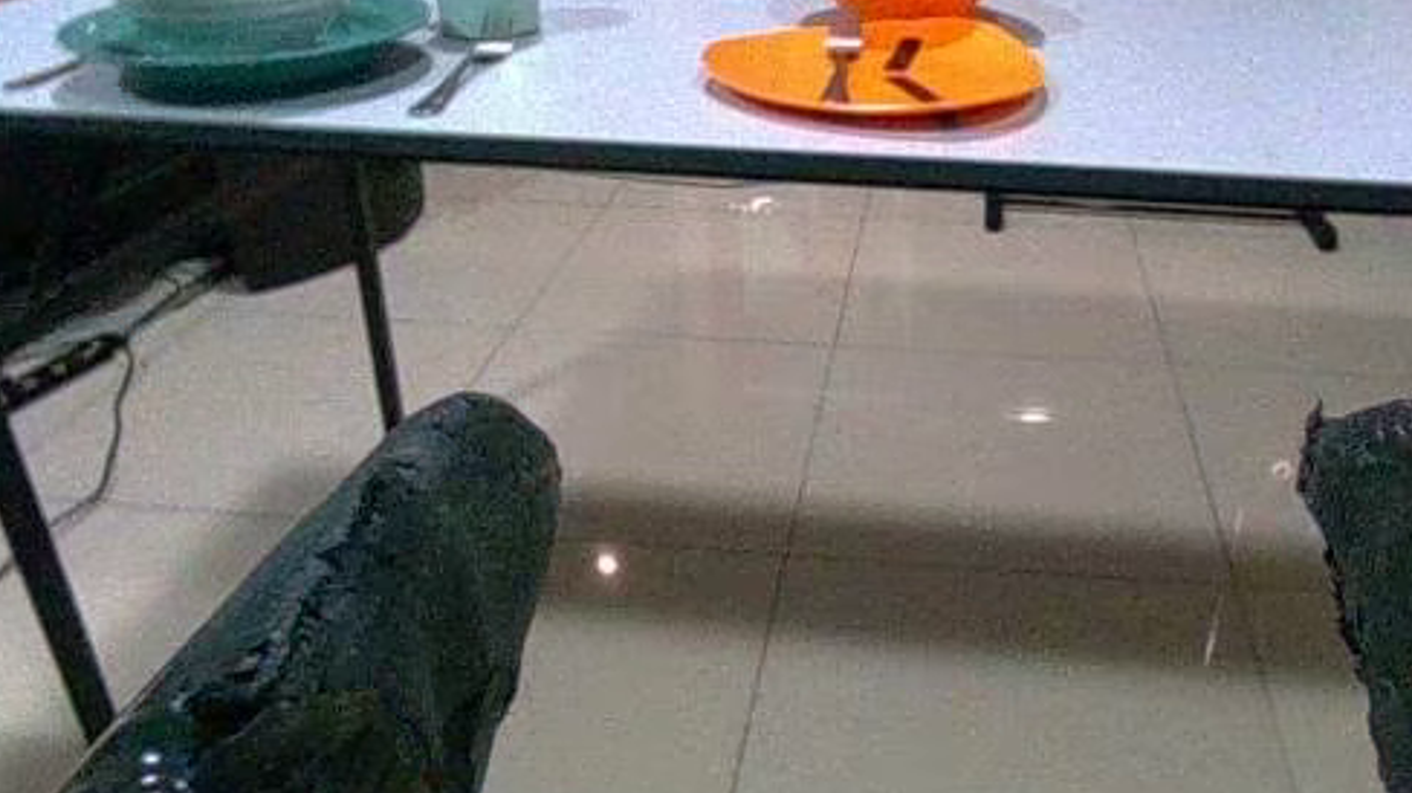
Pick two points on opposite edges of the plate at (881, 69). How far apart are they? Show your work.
Physical size ≈ 20.8 cm
Edges: (714, 80), (1037, 60)
Apparent size = √((1037 - 714)² + (80 - 60)²) = 324 px
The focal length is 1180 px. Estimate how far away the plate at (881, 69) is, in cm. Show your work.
Depth = focal length · physical size / apparent size = 1180 · 20.8 / 324 = 75.8 cm
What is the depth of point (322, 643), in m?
0.07
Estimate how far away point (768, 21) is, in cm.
87.8
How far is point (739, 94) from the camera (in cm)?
71.7
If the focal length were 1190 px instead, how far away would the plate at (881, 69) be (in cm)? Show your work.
Depth = focal length · physical size / apparent size = 1190 · 20.8 / 324 = 76.4 cm
